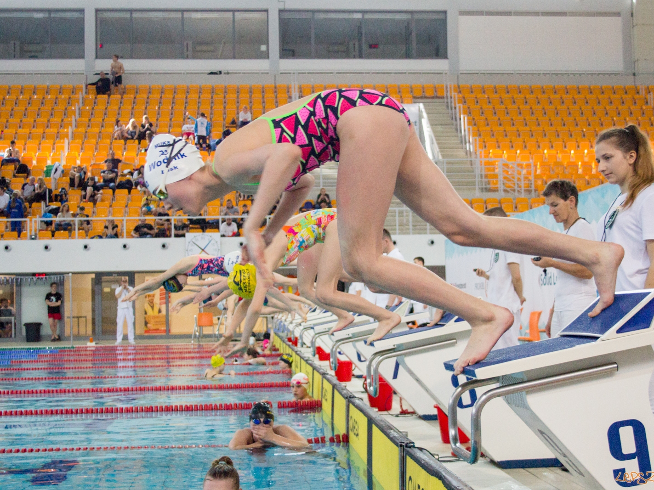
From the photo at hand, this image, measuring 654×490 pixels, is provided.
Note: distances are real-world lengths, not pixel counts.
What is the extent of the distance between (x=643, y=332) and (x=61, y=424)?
19.7 feet

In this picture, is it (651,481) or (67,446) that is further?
(67,446)

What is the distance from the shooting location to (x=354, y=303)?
14.8 feet

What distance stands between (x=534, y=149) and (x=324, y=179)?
5.81 m

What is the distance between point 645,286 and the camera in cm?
279

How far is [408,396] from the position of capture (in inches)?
194

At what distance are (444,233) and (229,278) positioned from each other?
12.4 ft

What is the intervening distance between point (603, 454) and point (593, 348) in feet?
1.10

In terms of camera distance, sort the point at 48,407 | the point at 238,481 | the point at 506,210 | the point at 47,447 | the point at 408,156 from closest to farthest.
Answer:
the point at 408,156, the point at 238,481, the point at 47,447, the point at 48,407, the point at 506,210

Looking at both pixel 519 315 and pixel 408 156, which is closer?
pixel 408 156

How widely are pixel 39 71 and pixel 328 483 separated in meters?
22.3

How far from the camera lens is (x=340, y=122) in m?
2.41

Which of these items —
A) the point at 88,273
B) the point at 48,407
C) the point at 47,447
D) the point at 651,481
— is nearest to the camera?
the point at 651,481

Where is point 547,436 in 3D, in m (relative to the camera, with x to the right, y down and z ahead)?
(0.69, 0.60, 2.15)

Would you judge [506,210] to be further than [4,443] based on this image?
Yes

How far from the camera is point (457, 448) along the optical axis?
6.98 feet

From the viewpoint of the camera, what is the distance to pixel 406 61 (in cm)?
2342

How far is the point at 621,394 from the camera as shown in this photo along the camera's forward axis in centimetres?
208

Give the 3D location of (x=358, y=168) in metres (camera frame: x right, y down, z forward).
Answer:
(0.11, -0.26, 2.31)

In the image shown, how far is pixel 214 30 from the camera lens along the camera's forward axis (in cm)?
2340

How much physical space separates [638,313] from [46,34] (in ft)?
80.7

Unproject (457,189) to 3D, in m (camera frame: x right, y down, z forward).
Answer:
(3.39, -1.44, 17.75)

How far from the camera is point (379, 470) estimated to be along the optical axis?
3.96 m
